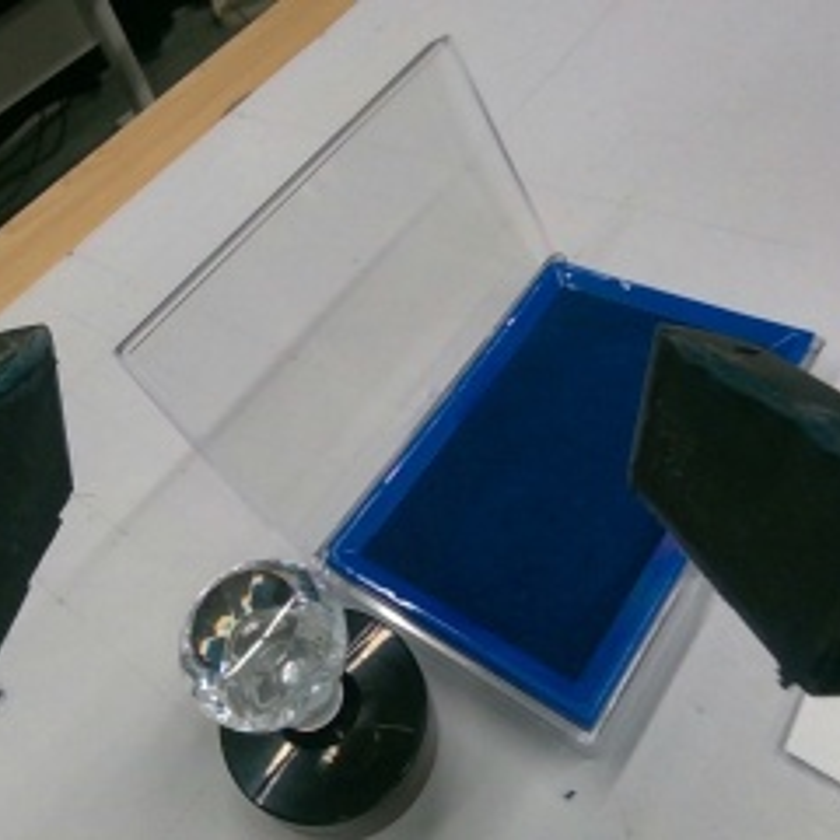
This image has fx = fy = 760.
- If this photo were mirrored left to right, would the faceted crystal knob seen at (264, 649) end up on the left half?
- No
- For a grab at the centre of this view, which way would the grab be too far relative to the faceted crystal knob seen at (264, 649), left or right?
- Right
